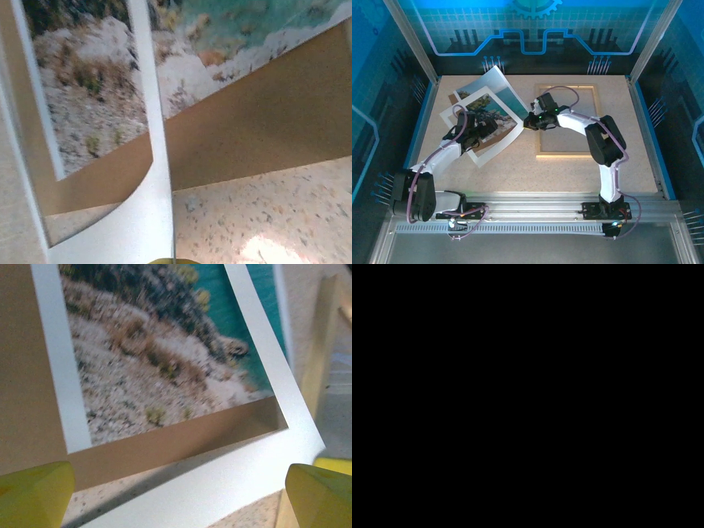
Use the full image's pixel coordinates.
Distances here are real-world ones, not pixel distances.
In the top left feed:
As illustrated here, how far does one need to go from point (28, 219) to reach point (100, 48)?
234mm

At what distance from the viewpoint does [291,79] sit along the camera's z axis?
0.13 m

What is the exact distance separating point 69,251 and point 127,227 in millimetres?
105

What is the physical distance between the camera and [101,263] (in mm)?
243

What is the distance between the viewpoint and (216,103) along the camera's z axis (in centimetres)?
15.2

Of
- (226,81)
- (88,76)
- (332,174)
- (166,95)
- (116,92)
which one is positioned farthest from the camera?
(88,76)

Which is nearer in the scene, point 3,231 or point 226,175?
point 226,175

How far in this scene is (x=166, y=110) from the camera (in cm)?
17.4

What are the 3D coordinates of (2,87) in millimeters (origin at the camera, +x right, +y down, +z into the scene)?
(-195, -50, 354)

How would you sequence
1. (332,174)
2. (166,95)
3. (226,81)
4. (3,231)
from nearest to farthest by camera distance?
(332,174) → (226,81) → (166,95) → (3,231)

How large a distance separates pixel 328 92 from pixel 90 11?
166mm

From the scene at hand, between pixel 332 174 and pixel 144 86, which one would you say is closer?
pixel 332 174

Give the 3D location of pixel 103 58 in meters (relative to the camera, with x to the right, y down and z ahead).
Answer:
(-0.048, -0.048, 0.211)

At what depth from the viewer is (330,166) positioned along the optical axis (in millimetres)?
119

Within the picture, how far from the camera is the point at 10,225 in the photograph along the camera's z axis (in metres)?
0.40

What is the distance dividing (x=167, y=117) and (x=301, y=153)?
75 mm

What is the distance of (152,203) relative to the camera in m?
0.19

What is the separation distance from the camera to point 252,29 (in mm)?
136

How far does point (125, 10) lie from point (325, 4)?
0.12 m

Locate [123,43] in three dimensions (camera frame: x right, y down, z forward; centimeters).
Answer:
(-3.2, -5.3, 19.5)

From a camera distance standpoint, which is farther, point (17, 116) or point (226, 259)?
point (17, 116)

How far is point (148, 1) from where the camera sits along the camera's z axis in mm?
177

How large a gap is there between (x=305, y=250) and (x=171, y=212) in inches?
3.06
